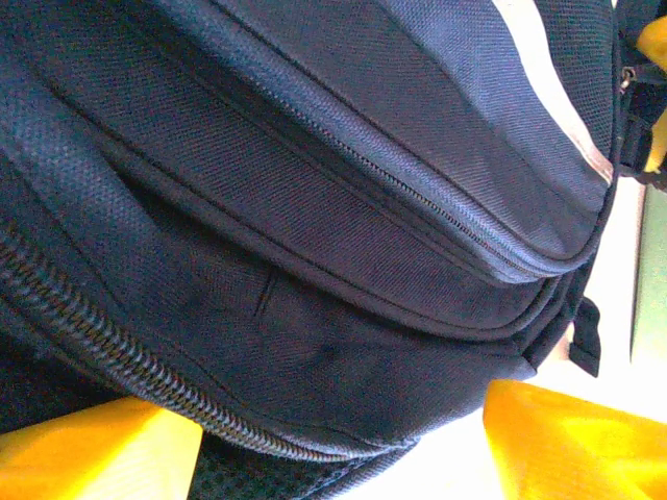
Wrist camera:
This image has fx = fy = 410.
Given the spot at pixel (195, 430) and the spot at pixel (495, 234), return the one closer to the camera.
spot at pixel (195, 430)
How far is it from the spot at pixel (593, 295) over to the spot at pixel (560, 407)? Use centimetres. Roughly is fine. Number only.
31
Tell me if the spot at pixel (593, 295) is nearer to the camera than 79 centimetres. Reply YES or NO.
YES
